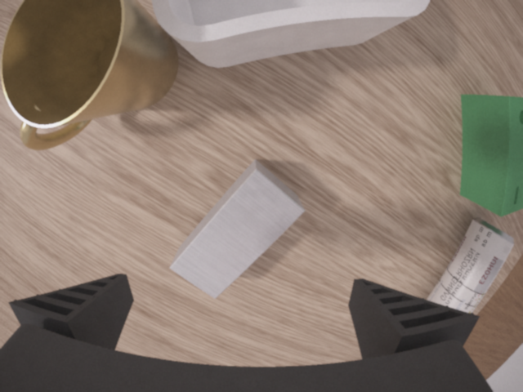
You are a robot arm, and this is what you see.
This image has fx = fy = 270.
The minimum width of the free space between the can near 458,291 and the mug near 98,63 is 28.3 centimetres.
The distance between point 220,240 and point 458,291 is 22.3 centimetres.
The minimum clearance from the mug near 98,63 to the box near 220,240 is 7.7 centimetres.
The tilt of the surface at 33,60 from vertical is 2°.
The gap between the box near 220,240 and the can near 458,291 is 17.4 centimetres.
